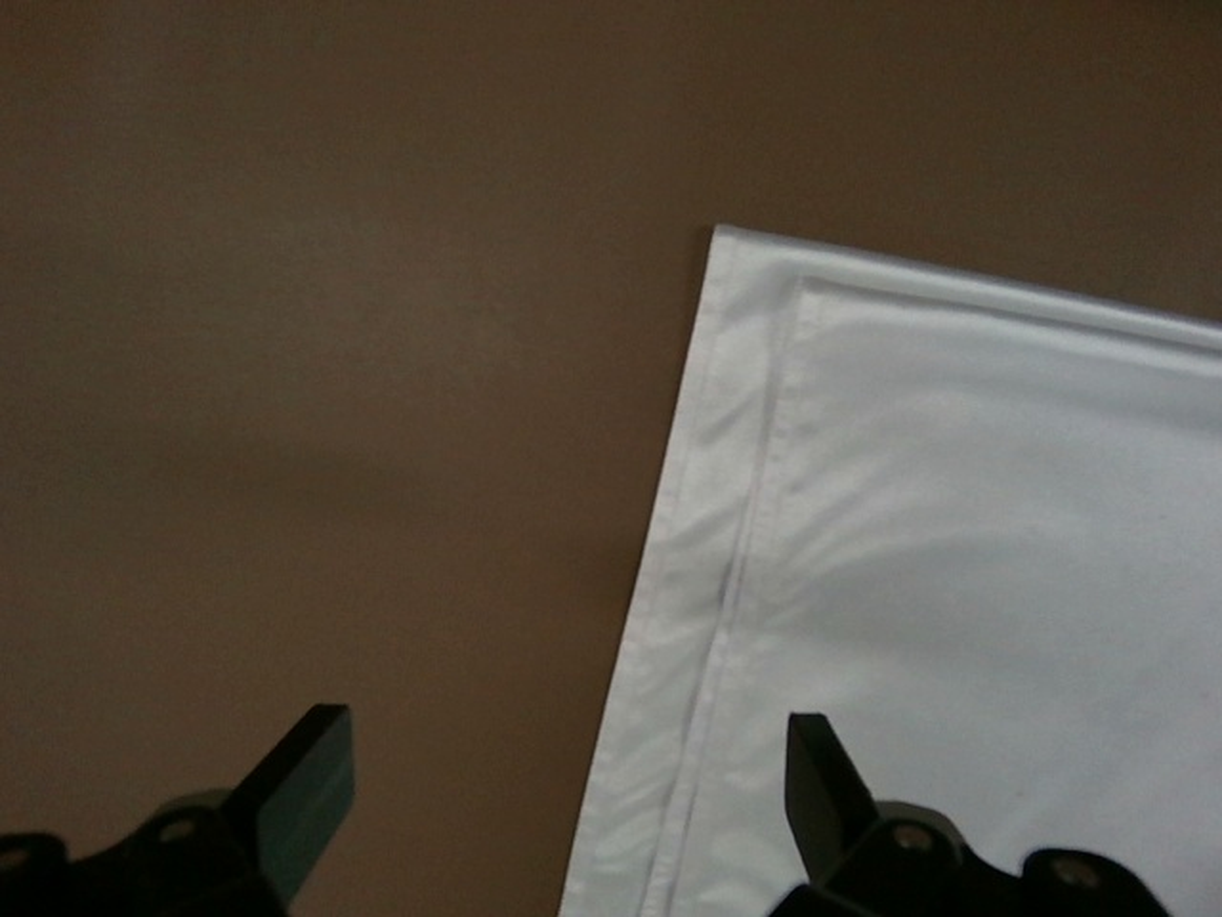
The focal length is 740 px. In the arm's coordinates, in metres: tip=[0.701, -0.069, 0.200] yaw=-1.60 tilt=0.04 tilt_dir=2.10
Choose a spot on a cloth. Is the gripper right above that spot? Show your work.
Cloth: at (936, 530)
Going straight down, the gripper lands at: (610, 548)
Gap right in the image ≈ 0.158 m
Gap up in the image ≈ 0.007 m
Image right, in the arm's axes = (cos(yaw), sin(yaw)) = (cos(-1.60), sin(-1.60)) = (-0.029, -1.000)
Image up, in the arm's axes = (-sin(yaw), cos(yaw)) = (1.000, -0.029)
Move = gap right * image right + gap up * image up = 0.158 * (-0.029, -1.000) + 0.007 * (1.000, -0.029) = (0.002, -0.158) m
Target = tip + move = (0.701, -0.069) + (0.002, -0.158) = (0.703, -0.227) m
Length of the move = sqrt(0.002^2 + (-0.158)^2) = 0.158 m
Lined up (within 0.02 m)? 0.158 >= 0.02, so no
